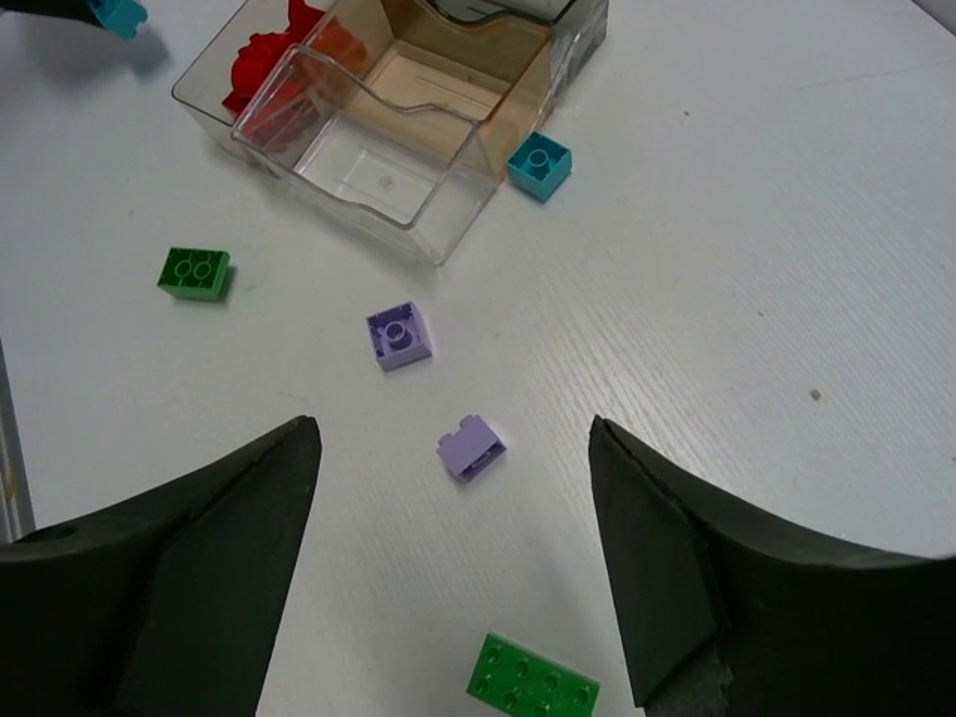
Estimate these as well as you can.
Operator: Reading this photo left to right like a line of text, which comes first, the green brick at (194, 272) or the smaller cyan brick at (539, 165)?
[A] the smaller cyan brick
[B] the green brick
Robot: B
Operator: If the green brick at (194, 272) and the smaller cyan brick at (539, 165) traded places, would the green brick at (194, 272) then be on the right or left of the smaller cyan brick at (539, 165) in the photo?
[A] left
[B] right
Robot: B
